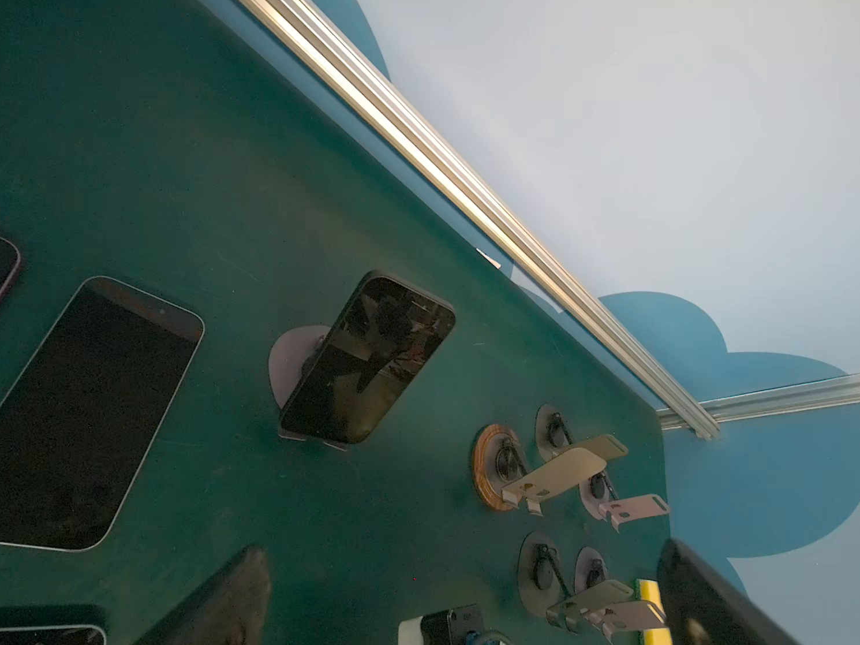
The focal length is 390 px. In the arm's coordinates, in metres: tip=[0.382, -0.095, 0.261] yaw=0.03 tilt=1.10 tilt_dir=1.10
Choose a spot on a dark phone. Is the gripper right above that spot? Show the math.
Dark phone: at (366, 366)
Spot straight below the gripper: (203, 541)
Offset right in the picture ≈ 0.054 m
Offset up in the picture ≈ 0.101 m
Picture right, in the arm's axes = (cos(yaw), sin(yaw)) = (cos(0.03), sin(0.03)) = (1.000, 0.030)
Picture up, in the arm's axes = (-sin(yaw), cos(yaw)) = (-0.030, 1.000)
Move = offset right · picture right + offset up · picture up = 0.054 · (1.000, 0.030) + 0.101 · (-0.030, 1.000) = (0.051, 0.103) m
Target = tip + move = (0.382, -0.095) + (0.051, 0.103) = (0.433, 0.008) m
Length of the move = √(0.051² + 0.103²) = 0.115 m
Lined up (within 0.02 m)? 0.115 ≥ 0.02, so no
